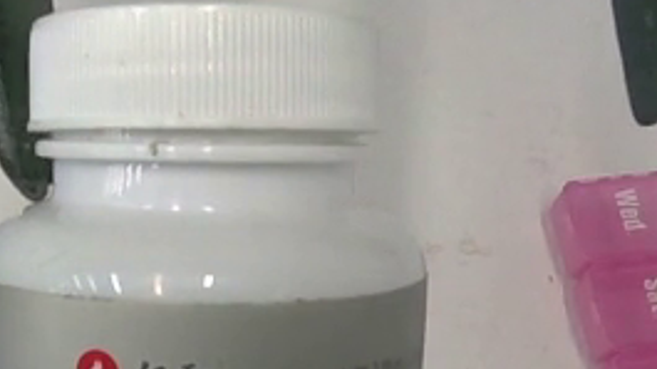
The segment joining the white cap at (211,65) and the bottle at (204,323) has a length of 0.024 metres.
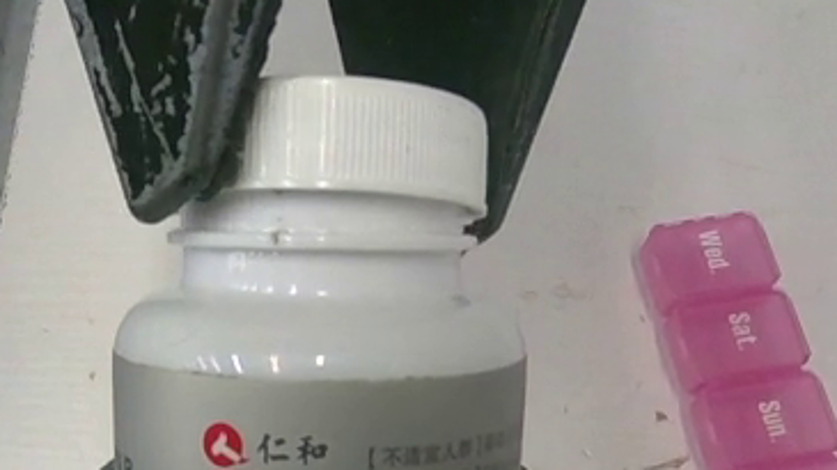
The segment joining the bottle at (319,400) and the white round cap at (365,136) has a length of 0.028 metres.
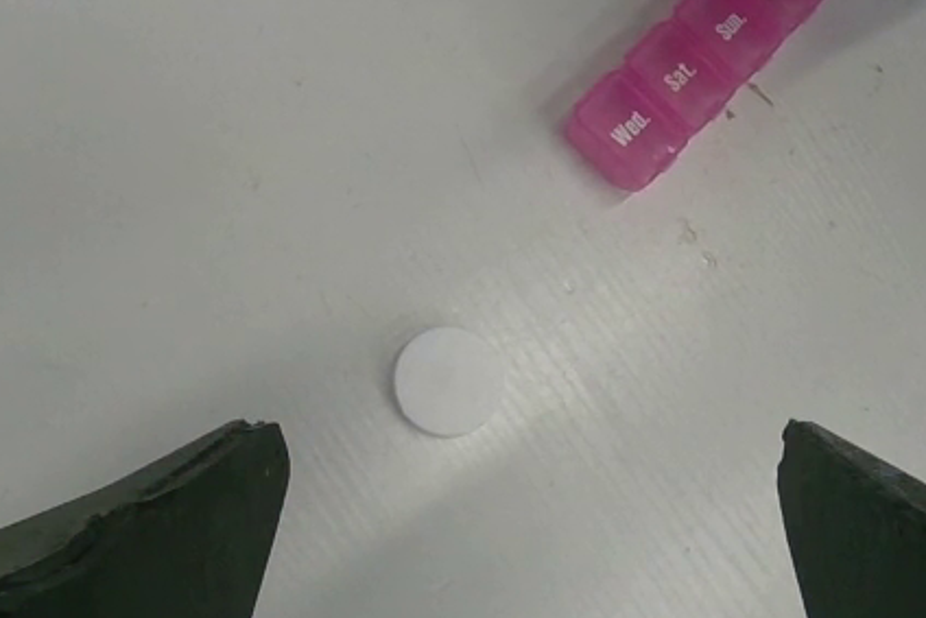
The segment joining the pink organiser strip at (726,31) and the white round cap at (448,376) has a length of 0.166 metres.
